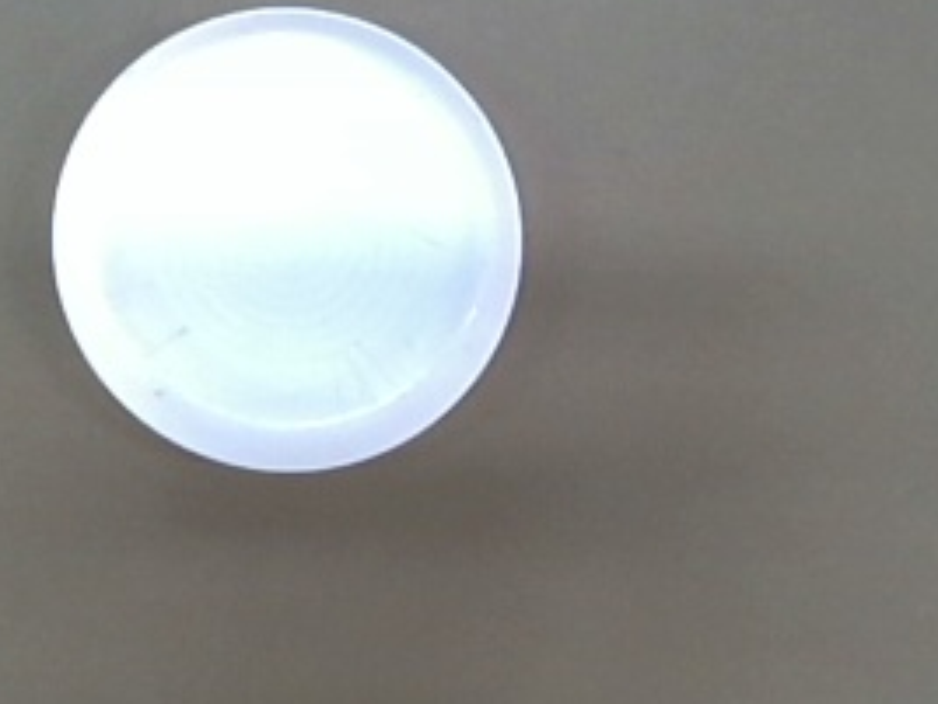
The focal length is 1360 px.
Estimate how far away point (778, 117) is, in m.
0.541
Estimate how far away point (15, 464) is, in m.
0.573
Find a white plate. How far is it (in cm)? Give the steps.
Location: (285, 239)
Endpoints: (54, 239), (523, 239)
Span in the image = 523 - 54 = 469 px
Real span ≈ 18.6 cm
Depth = focal length × real span / span in the image = 1360 × 18.6 / 469 = 53.9 cm
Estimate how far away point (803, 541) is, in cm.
58.0
